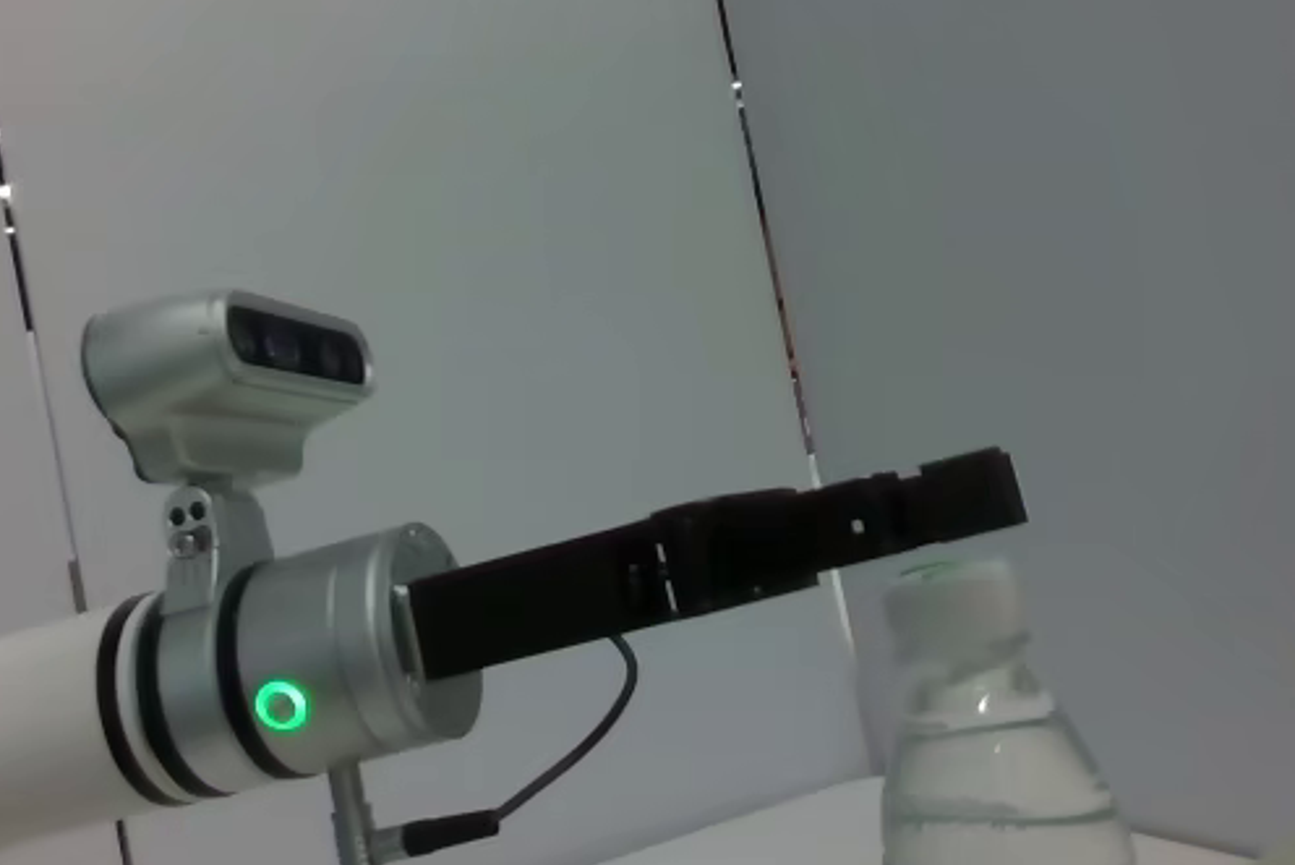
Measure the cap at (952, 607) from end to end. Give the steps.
Physical span ≈ 3.2 cm
Edges: (889, 624), (1015, 592)
Span in the image = √((1015 - 889)² + (624 - 592)²) = 130 px
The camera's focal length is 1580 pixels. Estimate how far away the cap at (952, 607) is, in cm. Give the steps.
Distance from the camera = focal length × physical span / span in the image = 1580 × 3.2 / 130 = 38.9 cm
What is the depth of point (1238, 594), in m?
0.65
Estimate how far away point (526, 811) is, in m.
0.83
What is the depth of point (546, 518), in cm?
85.3
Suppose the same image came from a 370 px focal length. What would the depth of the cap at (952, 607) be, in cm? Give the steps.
Distance from the camera = focal length × physical span / span in the image = 370 × 3.2 / 130 = 9.1 cm
